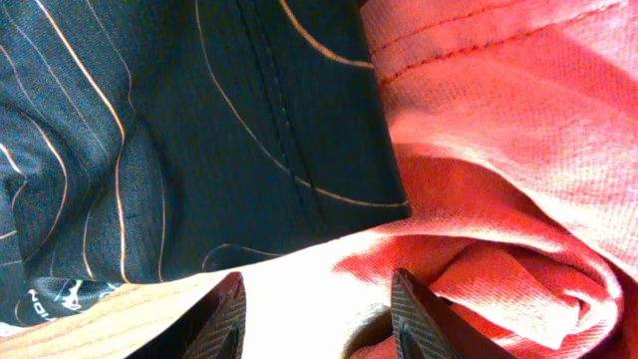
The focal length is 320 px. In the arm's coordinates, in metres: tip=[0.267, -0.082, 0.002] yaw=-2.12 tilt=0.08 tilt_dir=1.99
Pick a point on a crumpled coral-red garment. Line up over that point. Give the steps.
Crumpled coral-red garment: pixel (498, 150)
Spot straight below the gripper: (317, 260)
Offset right in the picture ≈ 0.042 m
Offset up in the picture ≈ 0.046 m
Picture right, in the arm's axes = (cos(yaw), sin(yaw)) = (cos(-2.12), sin(-2.12)) = (-0.522, -0.853)
Picture up, in the arm's axes = (-sin(yaw), cos(yaw)) = (0.853, -0.522)
Move = offset right × picture right + offset up × picture up = 0.042 × (-0.522, -0.853) + 0.046 × (0.853, -0.522) = (0.017, -0.060) m
Target = tip + move = (0.267, -0.082) + (0.017, -0.060) = (0.284, -0.142) m
Length of the move = √(0.017² + (-0.060)²) = 0.062 m
Lined up already (within 0.02 m)? 0.062 ≥ 0.02, so no
